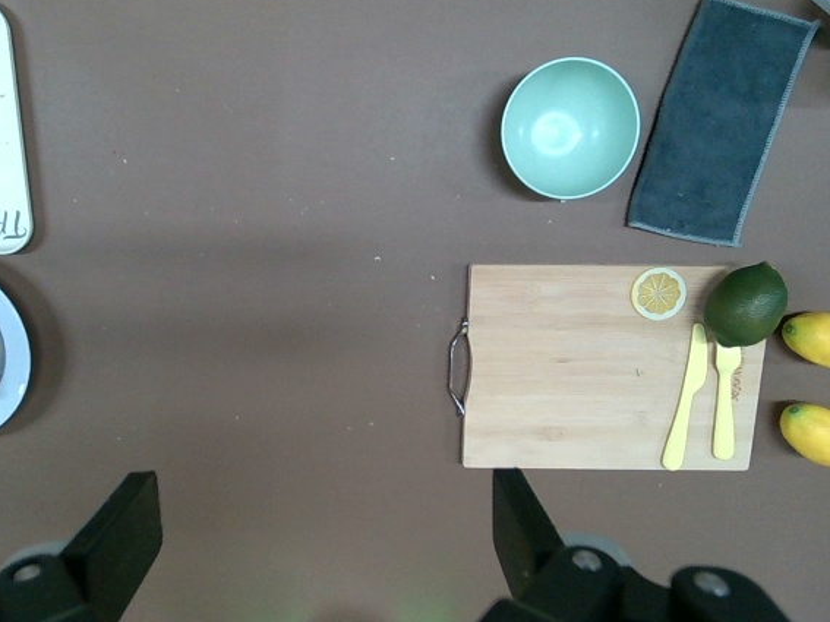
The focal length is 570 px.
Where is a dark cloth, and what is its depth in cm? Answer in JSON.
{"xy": [720, 117], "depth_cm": 58.2}
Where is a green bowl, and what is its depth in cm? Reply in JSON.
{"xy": [570, 129], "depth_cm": 58.2}
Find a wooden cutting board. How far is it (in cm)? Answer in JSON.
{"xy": [581, 360], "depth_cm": 62.4}
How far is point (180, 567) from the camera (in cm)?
69.5
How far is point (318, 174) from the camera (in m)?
0.606
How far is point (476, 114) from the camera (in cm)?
59.3
